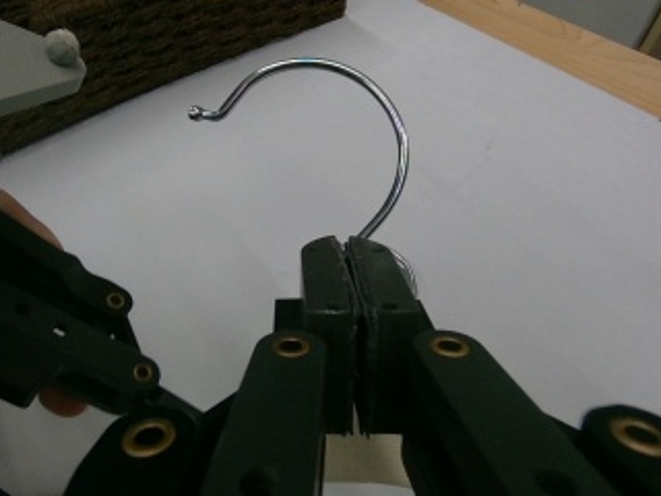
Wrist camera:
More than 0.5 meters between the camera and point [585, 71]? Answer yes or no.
no
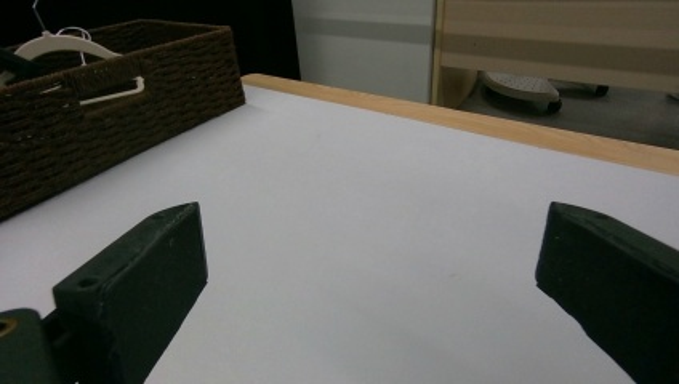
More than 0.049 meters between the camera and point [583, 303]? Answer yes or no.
yes
